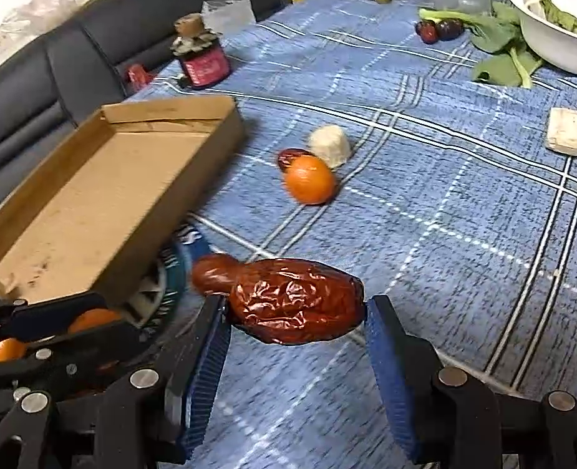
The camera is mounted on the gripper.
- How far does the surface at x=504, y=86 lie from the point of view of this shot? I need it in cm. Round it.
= 27
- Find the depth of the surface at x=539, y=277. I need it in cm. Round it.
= 18
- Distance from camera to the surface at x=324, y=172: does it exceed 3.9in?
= yes
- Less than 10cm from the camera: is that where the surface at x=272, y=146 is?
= no
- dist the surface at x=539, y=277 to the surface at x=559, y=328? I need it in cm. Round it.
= 3
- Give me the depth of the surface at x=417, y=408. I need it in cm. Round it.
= 7
